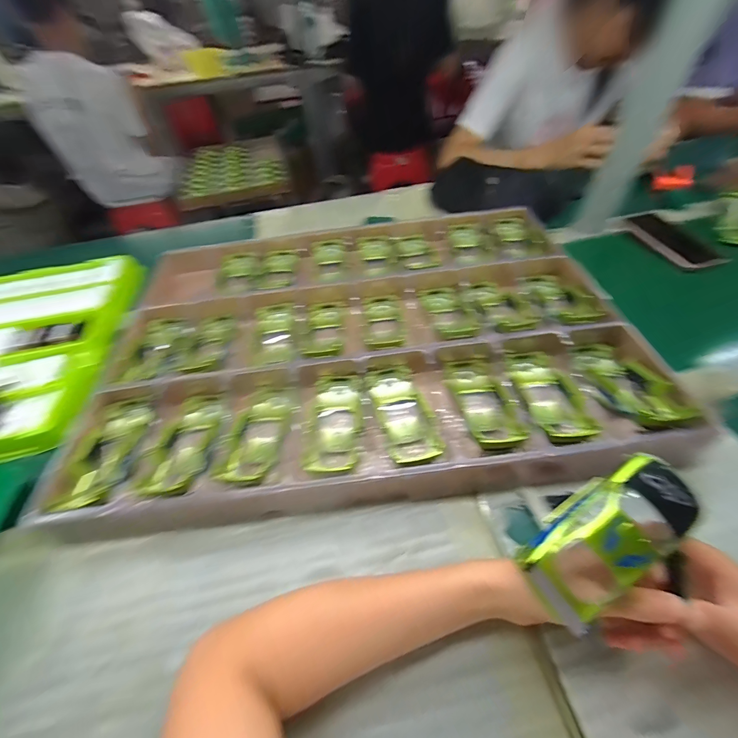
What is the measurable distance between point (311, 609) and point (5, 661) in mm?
272

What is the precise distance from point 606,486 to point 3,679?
1.619ft

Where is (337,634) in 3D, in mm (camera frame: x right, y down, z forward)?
(-23, 191, 235)

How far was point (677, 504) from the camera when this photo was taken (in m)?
0.22

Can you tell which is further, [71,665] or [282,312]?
[282,312]

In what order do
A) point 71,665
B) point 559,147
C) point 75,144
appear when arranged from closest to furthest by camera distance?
point 71,665 → point 559,147 → point 75,144

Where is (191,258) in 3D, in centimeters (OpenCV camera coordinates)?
(-30.3, -18.9, 55.7)

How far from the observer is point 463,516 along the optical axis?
31.9 cm

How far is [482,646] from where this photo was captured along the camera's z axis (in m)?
0.25

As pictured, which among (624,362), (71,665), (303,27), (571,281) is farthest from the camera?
(303,27)

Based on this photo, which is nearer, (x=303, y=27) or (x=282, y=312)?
(x=282, y=312)

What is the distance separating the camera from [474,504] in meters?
0.32

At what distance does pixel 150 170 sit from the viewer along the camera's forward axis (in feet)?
4.84

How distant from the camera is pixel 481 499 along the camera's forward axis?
32.6 centimetres

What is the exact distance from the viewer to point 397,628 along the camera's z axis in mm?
245

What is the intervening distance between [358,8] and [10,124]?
6.265 ft

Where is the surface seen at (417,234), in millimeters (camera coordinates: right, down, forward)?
(88, -247, 597)

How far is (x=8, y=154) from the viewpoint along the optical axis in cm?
177.7

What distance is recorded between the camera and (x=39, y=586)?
0.30 m

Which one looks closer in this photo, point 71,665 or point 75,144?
point 71,665

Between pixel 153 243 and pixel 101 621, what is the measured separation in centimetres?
133.6

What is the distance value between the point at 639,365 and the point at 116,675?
1.907 ft

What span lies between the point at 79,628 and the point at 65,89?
5.780 ft
